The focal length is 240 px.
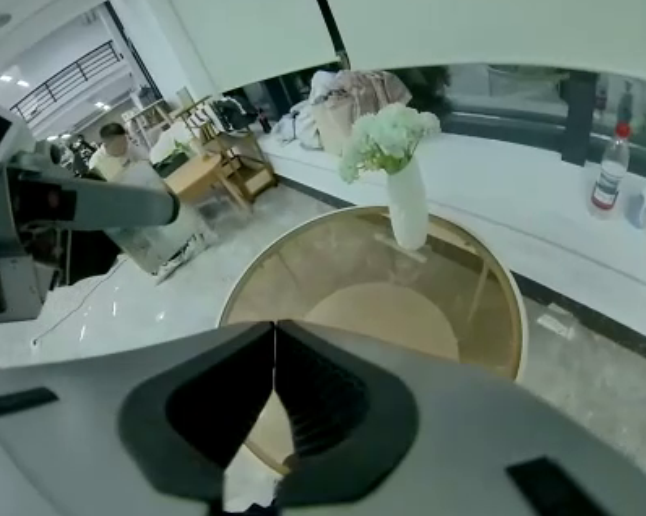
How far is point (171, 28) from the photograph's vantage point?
4.502ft

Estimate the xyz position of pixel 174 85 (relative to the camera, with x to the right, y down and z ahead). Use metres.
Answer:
(-1.824, -2.127, 2.181)

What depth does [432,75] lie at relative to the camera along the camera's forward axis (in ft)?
2.942

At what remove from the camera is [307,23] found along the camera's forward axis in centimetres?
77.5

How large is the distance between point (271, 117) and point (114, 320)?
6.433 feet

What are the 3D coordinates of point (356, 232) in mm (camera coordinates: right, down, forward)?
(97, -71, 712)

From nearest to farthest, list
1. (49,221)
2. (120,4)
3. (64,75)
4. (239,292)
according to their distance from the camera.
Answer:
(49,221)
(239,292)
(120,4)
(64,75)

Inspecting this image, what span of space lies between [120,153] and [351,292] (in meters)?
2.081

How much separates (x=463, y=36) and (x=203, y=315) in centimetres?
159.7

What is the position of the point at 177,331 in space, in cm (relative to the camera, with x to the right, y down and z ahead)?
(-76.3, 43.7, 119.5)

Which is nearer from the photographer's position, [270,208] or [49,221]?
[49,221]

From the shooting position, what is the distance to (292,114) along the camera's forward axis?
138.0 cm

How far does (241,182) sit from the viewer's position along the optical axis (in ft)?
5.611

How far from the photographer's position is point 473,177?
73.4cm

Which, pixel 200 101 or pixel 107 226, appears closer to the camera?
pixel 107 226

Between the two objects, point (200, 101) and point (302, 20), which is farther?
point (200, 101)

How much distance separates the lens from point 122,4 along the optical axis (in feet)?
4.482

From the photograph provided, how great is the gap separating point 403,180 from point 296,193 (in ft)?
4.555

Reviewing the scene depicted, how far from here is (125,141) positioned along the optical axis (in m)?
1.446

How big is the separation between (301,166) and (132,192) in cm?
139.3

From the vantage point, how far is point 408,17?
1.793 ft

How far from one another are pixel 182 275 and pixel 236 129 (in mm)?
1064

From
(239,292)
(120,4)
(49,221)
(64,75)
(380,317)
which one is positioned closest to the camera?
(49,221)
